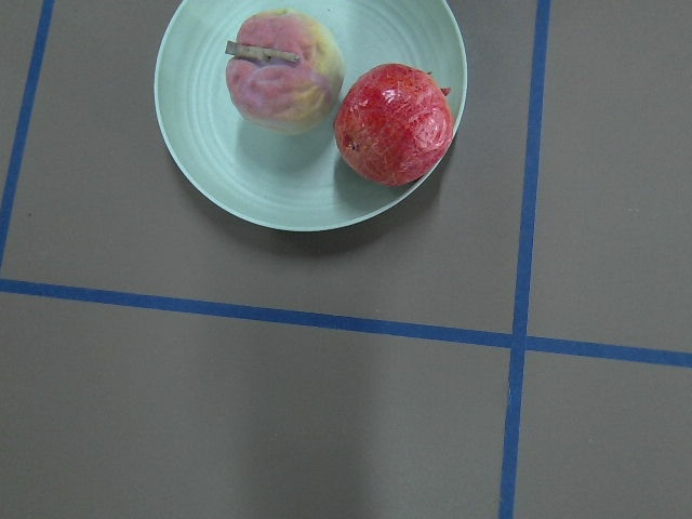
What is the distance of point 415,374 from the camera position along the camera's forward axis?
366 mm

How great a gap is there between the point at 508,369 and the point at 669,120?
22.5cm

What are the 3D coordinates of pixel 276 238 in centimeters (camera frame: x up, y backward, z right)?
(1.5, -38.3, -5.4)

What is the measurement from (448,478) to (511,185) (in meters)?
0.22

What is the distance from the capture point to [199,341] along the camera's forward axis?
14.85 inches

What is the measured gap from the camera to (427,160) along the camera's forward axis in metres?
0.32

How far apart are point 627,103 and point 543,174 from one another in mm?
86

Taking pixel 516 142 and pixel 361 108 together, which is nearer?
pixel 361 108

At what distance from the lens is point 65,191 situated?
1.298 feet

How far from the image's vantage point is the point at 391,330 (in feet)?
1.22

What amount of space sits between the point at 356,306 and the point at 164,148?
19.6 cm

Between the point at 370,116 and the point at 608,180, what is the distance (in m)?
0.20

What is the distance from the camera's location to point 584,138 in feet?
1.24

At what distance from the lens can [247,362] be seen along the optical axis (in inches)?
14.71

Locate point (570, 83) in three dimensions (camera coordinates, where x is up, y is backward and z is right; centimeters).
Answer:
(13.4, -38.3, 17.2)

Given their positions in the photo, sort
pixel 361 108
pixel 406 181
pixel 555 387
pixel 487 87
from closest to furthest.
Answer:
pixel 361 108
pixel 406 181
pixel 555 387
pixel 487 87

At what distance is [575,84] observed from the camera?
0.38m

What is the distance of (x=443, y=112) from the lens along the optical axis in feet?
1.05

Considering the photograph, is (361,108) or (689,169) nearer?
(361,108)

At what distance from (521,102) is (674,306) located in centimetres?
18.8

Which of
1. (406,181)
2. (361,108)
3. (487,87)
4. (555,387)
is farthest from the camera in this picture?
(487,87)

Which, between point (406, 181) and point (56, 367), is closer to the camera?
point (406, 181)

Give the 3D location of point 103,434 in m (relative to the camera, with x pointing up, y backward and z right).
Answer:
(-0.132, -0.374, -0.182)
